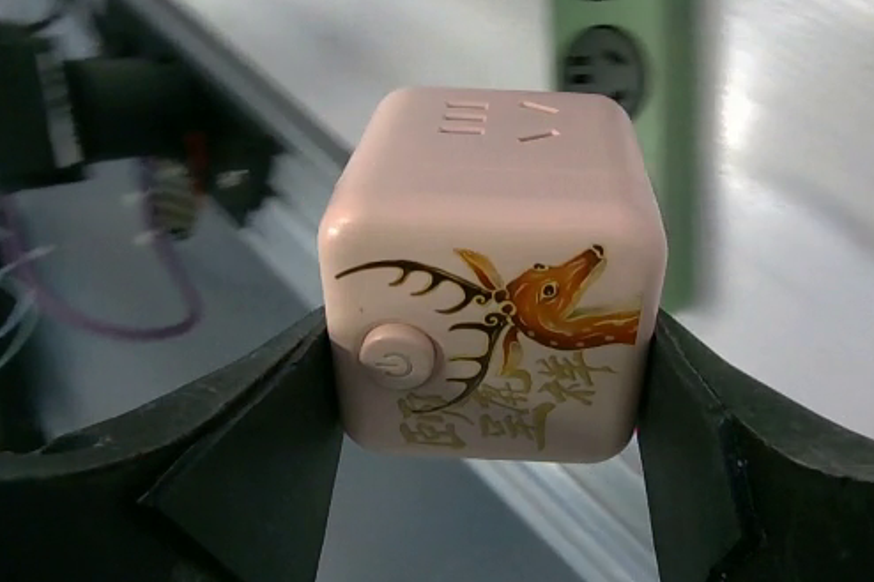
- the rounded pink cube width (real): 55mm.
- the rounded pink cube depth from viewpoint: 108mm.
